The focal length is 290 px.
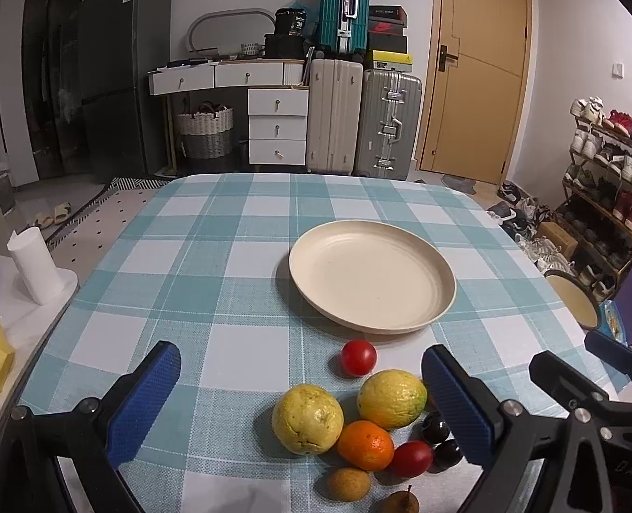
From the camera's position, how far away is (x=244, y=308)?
319 mm

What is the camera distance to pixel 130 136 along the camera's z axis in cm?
163.9

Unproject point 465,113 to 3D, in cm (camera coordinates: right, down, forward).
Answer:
(129.8, -122.5, 202.5)

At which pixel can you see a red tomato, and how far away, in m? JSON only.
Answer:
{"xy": [359, 359], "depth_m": 0.249}

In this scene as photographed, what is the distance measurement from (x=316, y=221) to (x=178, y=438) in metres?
0.39

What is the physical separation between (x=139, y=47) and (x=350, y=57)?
4.556ft

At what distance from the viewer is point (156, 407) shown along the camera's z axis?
8.0 cm

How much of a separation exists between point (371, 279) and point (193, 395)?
25.4cm

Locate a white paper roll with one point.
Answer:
(33,269)

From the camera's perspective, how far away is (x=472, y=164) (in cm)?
231.3

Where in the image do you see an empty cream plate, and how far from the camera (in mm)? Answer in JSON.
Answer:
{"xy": [372, 281], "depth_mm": 371}

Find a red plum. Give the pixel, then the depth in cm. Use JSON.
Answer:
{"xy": [412, 458], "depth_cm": 16.8}

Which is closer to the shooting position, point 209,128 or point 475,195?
point 209,128

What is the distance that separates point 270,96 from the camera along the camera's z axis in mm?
1571

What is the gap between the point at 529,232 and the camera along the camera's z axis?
4.860 feet

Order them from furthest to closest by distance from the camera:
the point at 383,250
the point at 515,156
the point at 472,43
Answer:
1. the point at 515,156
2. the point at 472,43
3. the point at 383,250

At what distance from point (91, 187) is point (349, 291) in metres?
2.41

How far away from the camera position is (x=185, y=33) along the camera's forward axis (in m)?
1.54

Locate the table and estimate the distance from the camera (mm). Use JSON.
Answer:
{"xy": [214, 267], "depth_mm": 372}

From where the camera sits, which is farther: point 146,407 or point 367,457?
point 367,457

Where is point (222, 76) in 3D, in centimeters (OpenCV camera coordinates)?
(-56.0, -112.0, 147.1)

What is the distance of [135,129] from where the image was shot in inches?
63.08

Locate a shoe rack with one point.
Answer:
(614, 173)
